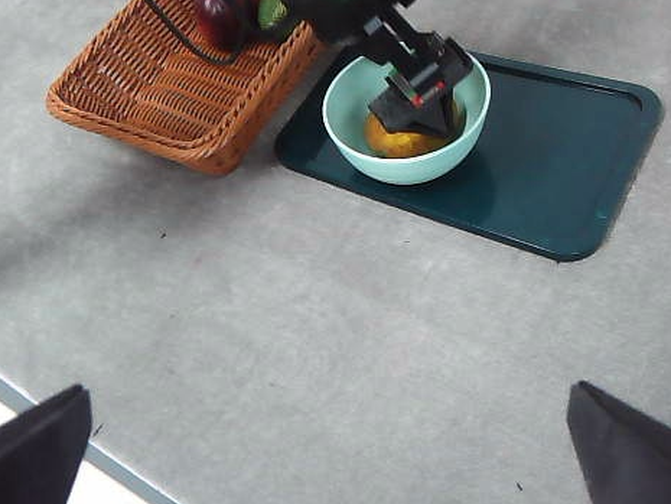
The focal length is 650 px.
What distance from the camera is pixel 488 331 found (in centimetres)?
41.9

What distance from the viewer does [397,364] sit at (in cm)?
41.9

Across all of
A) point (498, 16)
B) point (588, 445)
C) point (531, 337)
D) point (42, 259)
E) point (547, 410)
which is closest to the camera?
point (588, 445)

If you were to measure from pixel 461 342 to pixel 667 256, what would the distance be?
0.143 m

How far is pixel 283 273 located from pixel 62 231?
0.207 m

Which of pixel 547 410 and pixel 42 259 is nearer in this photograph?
pixel 547 410

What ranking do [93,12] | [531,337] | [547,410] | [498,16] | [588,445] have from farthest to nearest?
[93,12] > [498,16] > [531,337] > [547,410] > [588,445]

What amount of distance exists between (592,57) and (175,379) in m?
0.405

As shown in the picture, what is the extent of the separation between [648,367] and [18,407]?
419mm

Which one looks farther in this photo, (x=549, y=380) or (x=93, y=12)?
(x=93, y=12)

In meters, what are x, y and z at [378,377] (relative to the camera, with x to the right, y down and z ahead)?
(0.028, 0.081, 0.417)

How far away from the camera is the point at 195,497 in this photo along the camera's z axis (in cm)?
40.1

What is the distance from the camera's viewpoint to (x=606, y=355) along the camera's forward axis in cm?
39.4

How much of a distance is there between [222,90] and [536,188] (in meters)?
0.293

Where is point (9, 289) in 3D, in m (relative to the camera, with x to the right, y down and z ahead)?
(-0.263, 0.030, 0.525)

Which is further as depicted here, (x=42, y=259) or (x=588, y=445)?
(x=42, y=259)

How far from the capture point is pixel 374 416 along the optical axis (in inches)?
15.92

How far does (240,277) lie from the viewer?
482 mm

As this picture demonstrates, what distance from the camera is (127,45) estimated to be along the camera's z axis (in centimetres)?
59.2

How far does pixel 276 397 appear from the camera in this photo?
0.424 metres

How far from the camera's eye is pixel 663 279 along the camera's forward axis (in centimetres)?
41.2

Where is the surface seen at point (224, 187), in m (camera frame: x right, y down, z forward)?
(-0.092, -0.054, 0.536)

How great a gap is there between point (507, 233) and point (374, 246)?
93 mm
